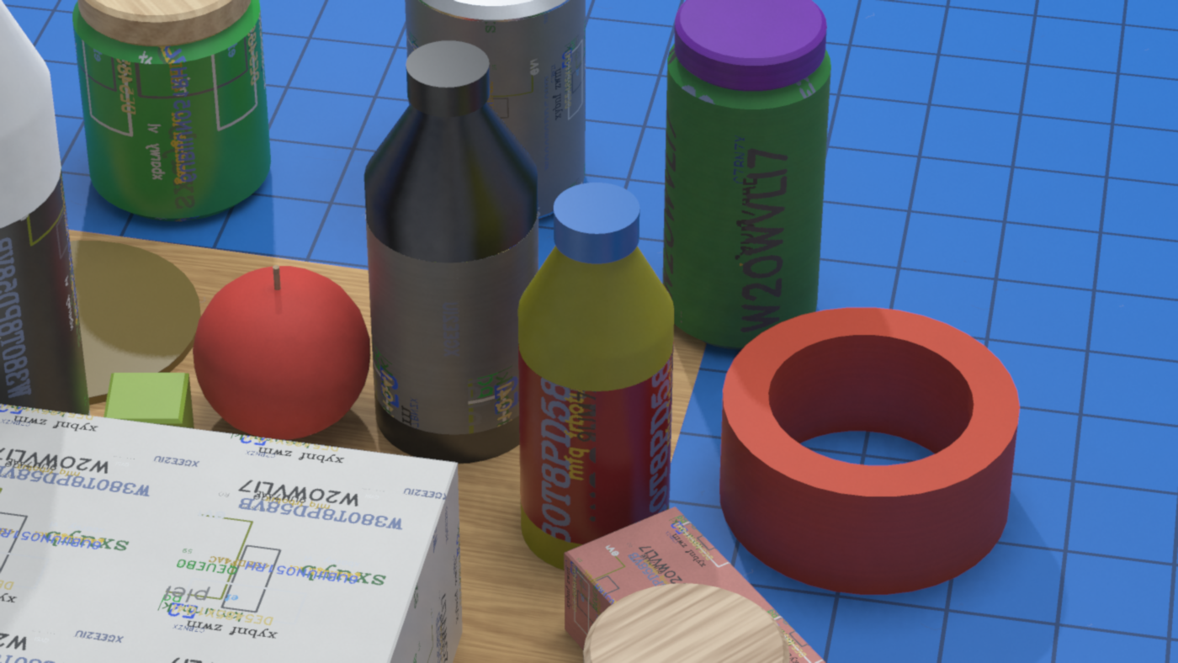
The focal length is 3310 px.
distance from camera to the bottle at pixel (449, 262), in cm?
121 centimetres.

Calculate the distance from the jar at pixel (745, 166) to the spot at pixel (740, 51). In cm, please.
5 centimetres.

From this vantage point, how far off is the jar at pixel (745, 166), in cm?
126 centimetres.

Looking at this photo, what's the depth of the spot at pixel (492, 589), in cm?
121 centimetres.

Find the distance between the spot at pixel (177, 344) and the camera. In cm, please.
132 centimetres.

Compute the depth of the spot at pixel (225, 613) in camera coordinates. In cm, please.
109 centimetres.

depth of the spot at pixel (405, 505)
In cm, please.
113 centimetres.

Measure the straight-line distance from the bottle at pixel (449, 262) to the spot at pixel (527, 541). In cm, please.
11 centimetres.

